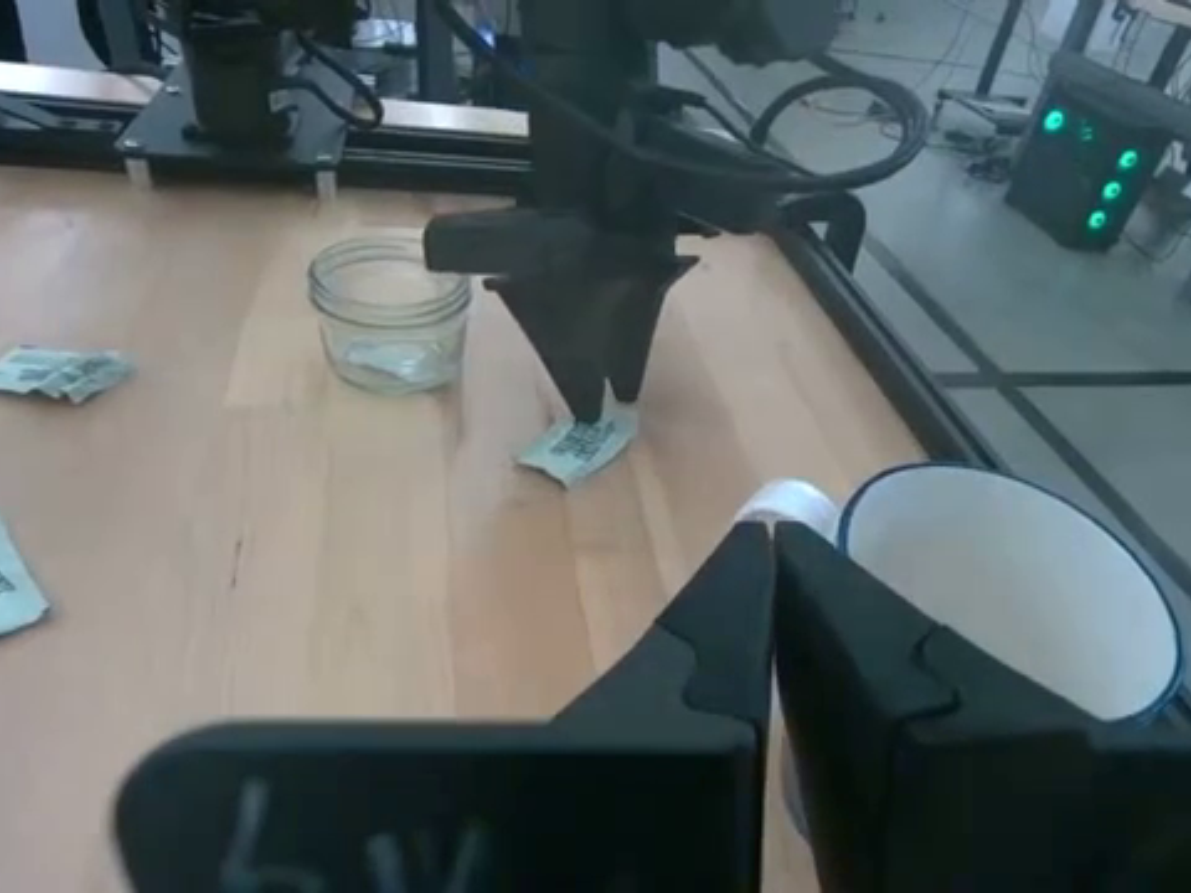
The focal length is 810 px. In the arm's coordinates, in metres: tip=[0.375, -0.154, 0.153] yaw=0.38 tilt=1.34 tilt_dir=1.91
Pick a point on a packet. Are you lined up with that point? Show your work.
Packet: pixel (576, 447)
Spot straight below the gripper: below the image
Offset right in the image: about -0.041 m
Offset up in the image: about 0.229 m
Image right, in the arm's axes = (cos(yaw), sin(yaw)) = (cos(0.38), sin(0.38)) = (0.929, 0.371)
Image up, in the arm's axes = (-sin(yaw), cos(yaw)) = (-0.371, 0.929)
Move = offset right * image right + offset up * image up = -0.041 * (0.929, 0.371) + 0.229 * (-0.371, 0.929) = (-0.123, 0.198) m
Target = tip + move = (0.375, -0.154) + (-0.123, 0.198) = (0.252, 0.044) m
Length of the move = sqrt((-0.123)^2 + 0.198^2) = 0.233 m
Lined up (within 0.02 m)? 0.233 >= 0.02, so no
